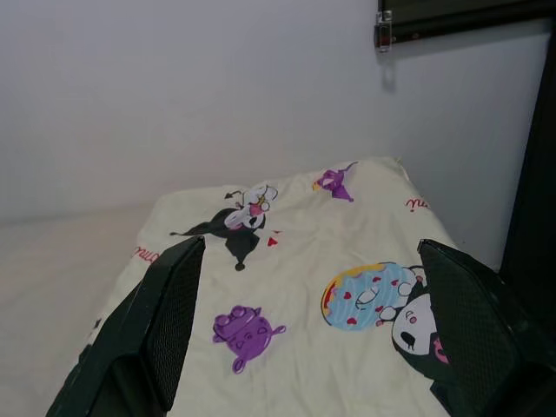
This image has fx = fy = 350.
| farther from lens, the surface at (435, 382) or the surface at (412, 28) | surface at (412, 28) |
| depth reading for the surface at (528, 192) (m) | 0.933 |
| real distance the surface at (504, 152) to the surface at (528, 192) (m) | 0.124 |
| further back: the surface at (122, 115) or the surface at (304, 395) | surface at (122, 115) |
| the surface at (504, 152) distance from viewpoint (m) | 0.927 |
